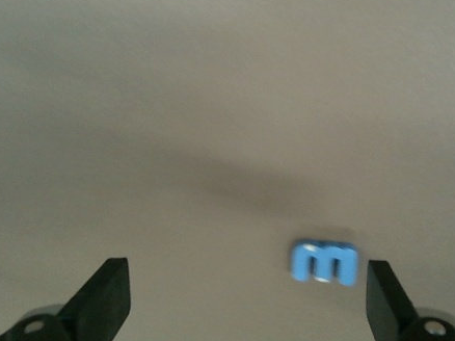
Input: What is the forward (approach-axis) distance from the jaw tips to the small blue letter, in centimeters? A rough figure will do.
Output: 7
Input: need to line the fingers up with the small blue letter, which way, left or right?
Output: right
